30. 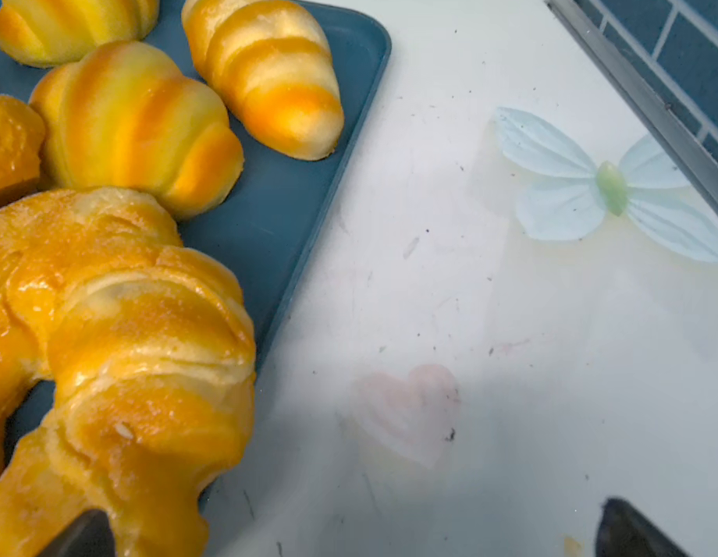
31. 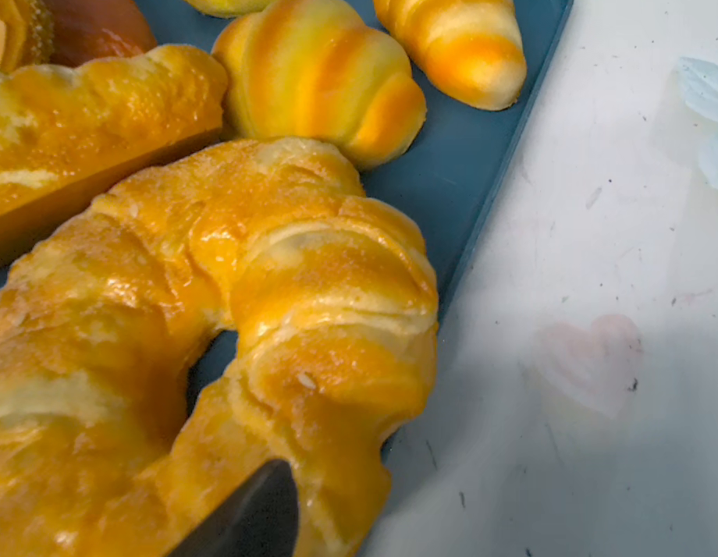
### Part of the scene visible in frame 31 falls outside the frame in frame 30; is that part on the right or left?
left

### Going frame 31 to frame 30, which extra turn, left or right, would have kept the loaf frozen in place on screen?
left

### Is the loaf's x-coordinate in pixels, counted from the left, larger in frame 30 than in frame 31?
no

